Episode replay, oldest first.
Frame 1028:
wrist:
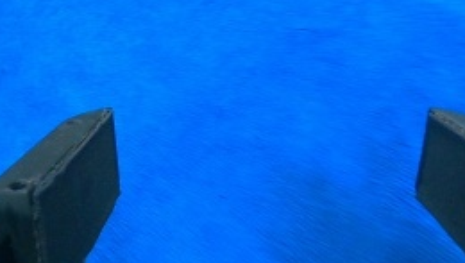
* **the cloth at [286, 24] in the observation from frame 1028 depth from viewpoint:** 17.3cm
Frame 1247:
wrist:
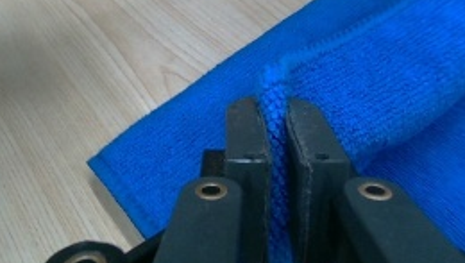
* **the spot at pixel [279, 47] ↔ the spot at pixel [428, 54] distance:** 7.9cm
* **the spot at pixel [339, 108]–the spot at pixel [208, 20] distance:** 12.4cm
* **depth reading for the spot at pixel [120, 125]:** 18.1cm
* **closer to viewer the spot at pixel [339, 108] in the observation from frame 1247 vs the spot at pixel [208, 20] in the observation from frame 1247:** the spot at pixel [339, 108] in the observation from frame 1247
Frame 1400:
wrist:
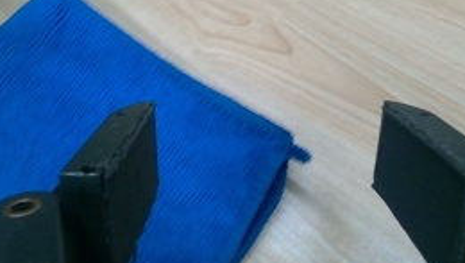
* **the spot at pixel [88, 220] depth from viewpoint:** 7.0cm
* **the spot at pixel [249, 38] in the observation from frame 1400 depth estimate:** 17.8cm
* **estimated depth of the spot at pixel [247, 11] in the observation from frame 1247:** 21.4cm
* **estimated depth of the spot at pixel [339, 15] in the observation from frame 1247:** 19.8cm
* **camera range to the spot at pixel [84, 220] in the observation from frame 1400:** 7.0cm
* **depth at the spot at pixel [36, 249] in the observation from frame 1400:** 5.7cm
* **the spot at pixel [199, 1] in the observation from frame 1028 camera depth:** 18.4cm
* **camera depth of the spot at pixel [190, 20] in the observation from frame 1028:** 17.9cm
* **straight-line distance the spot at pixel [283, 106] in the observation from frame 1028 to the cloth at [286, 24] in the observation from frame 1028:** 4.3cm
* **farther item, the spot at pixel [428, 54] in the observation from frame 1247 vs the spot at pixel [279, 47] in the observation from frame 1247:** the spot at pixel [279, 47] in the observation from frame 1247
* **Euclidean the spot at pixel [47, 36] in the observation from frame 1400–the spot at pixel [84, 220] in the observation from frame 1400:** 12.9cm
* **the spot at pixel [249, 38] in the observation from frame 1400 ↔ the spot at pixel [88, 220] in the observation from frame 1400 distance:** 12.8cm
